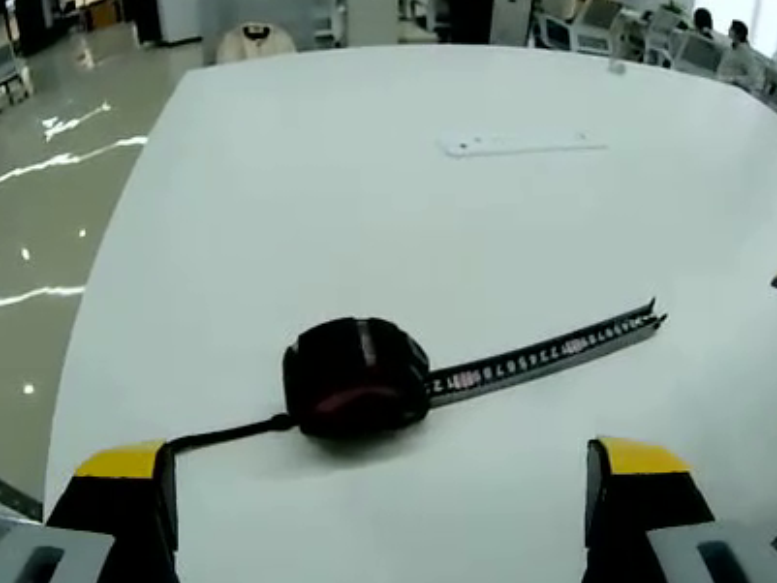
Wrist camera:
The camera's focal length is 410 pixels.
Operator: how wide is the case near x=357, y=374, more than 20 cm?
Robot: No.
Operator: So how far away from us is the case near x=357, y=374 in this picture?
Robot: 20.9 cm.
